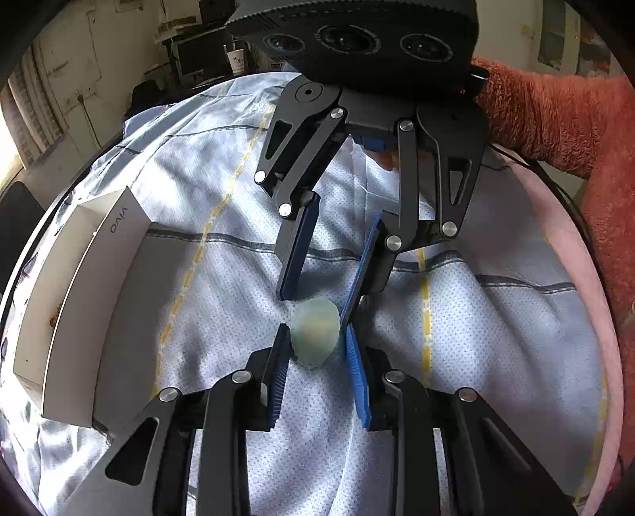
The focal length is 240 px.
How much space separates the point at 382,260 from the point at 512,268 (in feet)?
0.35

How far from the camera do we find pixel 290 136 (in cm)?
12.4

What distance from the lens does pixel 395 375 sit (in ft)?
0.25

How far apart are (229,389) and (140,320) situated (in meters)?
0.11

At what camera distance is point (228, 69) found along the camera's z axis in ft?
2.87

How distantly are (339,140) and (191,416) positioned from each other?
14.8cm

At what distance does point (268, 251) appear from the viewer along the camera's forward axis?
159mm

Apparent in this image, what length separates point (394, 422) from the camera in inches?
2.52

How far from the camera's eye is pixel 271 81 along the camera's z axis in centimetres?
34.5

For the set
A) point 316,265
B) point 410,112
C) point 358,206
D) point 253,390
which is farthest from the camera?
point 358,206

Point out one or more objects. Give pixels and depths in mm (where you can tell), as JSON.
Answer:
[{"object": "cloth", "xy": [495, 317], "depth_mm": 101}, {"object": "orange fuzzy sleeve", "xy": [556, 118]}, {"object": "open white box", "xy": [79, 301]}]

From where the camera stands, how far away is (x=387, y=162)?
153 mm

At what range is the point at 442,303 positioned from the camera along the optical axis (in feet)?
0.39

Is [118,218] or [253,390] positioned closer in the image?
[253,390]

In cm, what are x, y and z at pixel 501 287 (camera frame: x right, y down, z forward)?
(11.5, 1.1, 12.2)

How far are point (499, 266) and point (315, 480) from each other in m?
0.17

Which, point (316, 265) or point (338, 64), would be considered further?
point (316, 265)

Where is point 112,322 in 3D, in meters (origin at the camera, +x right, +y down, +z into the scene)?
(-0.152, 0.038, 0.129)
